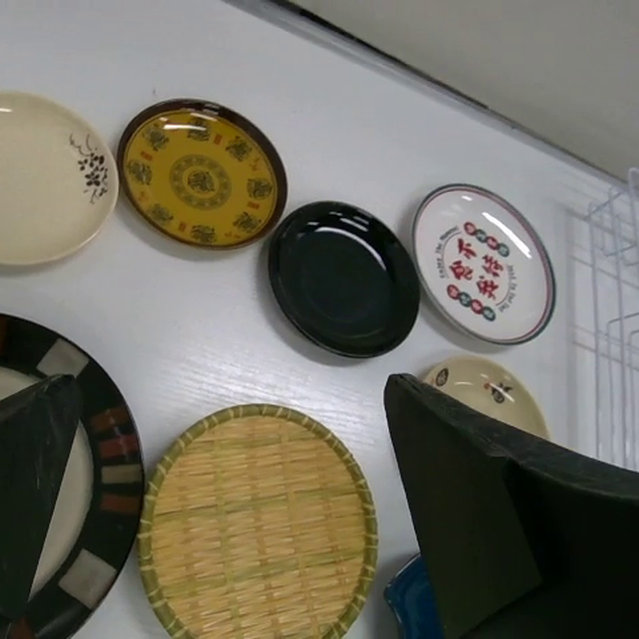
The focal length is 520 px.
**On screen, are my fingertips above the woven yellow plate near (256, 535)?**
yes

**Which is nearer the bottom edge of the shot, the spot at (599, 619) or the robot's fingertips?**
the spot at (599, 619)

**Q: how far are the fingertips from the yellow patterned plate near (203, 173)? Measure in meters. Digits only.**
0.342

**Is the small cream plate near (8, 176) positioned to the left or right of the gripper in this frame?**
left

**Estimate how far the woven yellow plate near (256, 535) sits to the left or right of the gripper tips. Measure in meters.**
0.010 right

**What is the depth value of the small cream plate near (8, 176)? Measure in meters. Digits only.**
0.394

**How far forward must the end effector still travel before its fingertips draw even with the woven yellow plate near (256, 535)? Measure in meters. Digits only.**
0.034

